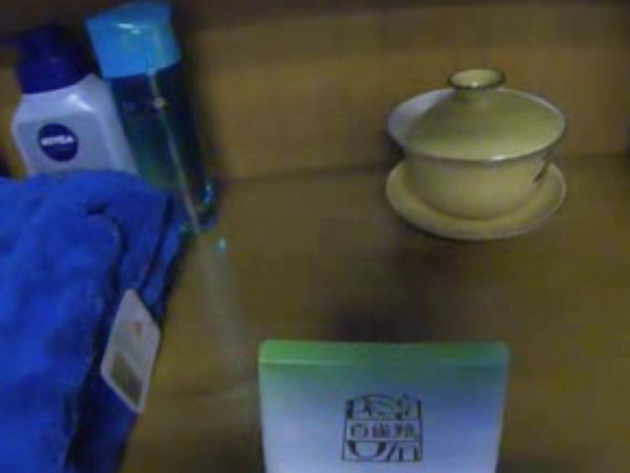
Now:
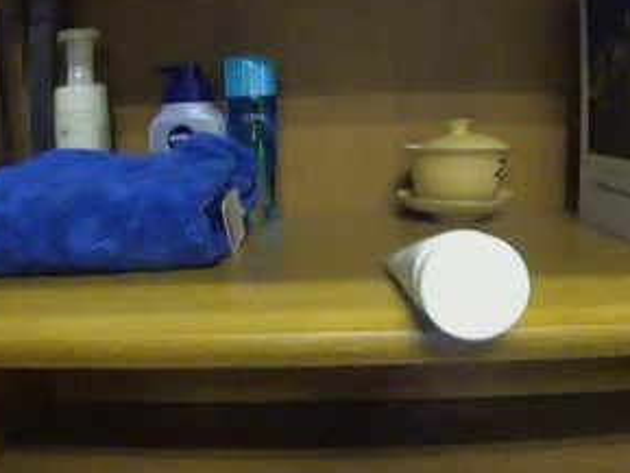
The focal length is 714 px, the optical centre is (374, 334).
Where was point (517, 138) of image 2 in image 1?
[562, 75]
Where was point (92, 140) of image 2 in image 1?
out of view
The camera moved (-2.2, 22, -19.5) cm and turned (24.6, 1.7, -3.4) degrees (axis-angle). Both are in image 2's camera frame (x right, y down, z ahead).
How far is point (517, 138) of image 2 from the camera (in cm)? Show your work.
Same point in image 1: (562, 75)
Lens distortion: too large to triangulate
Depth by eye ≈ 64.5 cm
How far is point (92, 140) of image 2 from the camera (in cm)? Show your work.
Same point in image 1: out of view, so can't triangulate
Depth by eye ≈ 57.6 cm
